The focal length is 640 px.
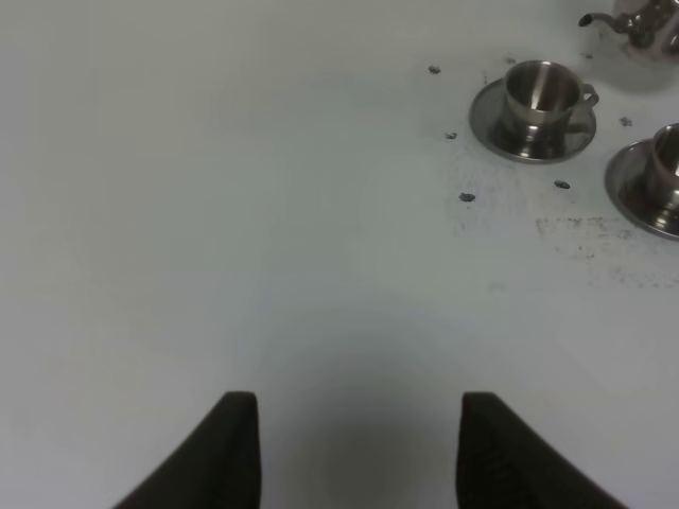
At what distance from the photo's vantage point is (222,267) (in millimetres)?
437

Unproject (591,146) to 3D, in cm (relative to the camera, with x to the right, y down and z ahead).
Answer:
(19.1, -8.6, 50.2)

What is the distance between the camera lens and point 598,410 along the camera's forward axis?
38.4 centimetres

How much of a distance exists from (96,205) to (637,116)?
16.67 inches

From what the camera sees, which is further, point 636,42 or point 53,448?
point 636,42

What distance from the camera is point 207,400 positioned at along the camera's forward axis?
385mm

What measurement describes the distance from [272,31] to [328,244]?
23.7 centimetres

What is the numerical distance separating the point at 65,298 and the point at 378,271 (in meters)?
0.206

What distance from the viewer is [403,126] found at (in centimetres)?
51.3

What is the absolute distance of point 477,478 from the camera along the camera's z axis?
0.108m

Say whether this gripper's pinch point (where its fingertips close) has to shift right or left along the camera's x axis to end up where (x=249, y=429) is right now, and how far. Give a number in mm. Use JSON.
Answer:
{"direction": "left", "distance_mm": 20}

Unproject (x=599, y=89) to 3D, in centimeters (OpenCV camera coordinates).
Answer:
(21.1, -14.0, 53.9)

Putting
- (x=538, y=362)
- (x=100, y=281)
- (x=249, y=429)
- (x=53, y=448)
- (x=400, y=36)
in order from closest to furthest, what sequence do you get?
(x=249, y=429) → (x=53, y=448) → (x=538, y=362) → (x=100, y=281) → (x=400, y=36)

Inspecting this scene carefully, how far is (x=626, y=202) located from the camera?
0.466m

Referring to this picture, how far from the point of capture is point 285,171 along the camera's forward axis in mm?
485

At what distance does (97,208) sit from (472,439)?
1.347ft

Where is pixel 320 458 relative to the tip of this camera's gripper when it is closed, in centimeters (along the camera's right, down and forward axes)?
(-1.7, 8.4, 24.3)

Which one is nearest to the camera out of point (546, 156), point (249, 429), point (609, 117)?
point (249, 429)

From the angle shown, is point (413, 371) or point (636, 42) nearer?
point (413, 371)

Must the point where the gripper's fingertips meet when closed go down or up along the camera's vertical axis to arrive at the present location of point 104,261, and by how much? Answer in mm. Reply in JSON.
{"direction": "up", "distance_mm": 28}

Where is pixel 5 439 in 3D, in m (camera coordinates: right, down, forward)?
(-0.194, 0.104, 0.371)

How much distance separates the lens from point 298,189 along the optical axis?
1.560 ft

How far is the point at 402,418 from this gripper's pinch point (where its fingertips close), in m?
0.266

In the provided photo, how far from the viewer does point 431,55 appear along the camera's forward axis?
560mm

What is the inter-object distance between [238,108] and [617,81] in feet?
1.039

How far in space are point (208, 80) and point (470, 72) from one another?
8.68 inches
